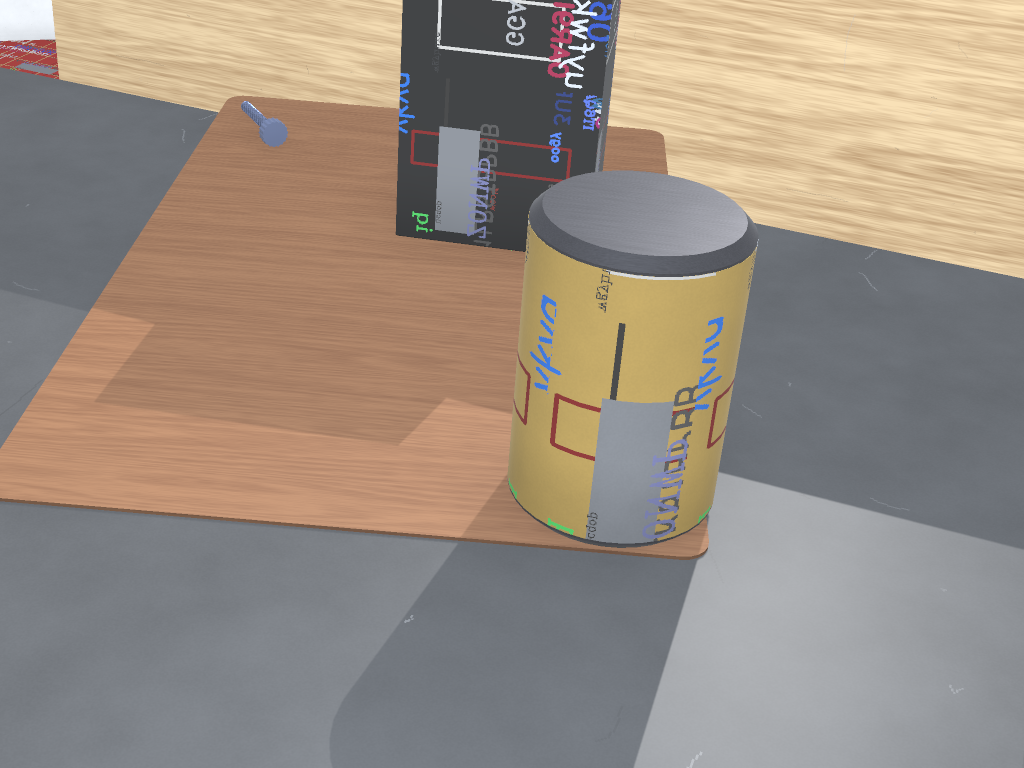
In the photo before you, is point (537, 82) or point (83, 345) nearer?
point (83, 345)

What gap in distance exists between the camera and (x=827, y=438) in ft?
1.834

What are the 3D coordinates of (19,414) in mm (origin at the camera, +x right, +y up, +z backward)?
(-184, -11, -535)

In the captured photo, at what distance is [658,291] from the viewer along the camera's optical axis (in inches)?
17.03

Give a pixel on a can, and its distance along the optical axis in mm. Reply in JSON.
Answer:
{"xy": [627, 354], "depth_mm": 444}

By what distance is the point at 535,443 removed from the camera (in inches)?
18.83

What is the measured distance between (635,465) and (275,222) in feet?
0.957

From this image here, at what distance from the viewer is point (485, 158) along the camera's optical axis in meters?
0.659

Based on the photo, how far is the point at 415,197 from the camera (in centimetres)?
67.4

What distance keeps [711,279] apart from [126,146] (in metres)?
0.430

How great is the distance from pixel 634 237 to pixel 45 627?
21.5cm

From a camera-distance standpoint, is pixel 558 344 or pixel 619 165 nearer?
pixel 558 344

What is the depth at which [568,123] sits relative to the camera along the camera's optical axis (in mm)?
645

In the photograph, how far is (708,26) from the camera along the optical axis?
1.019 metres

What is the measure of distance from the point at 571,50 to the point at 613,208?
19.1 centimetres

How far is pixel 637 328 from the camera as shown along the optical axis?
1.441 feet

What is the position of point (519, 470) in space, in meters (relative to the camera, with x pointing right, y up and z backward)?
(0.003, -0.030, -0.492)

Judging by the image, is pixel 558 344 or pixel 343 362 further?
pixel 343 362
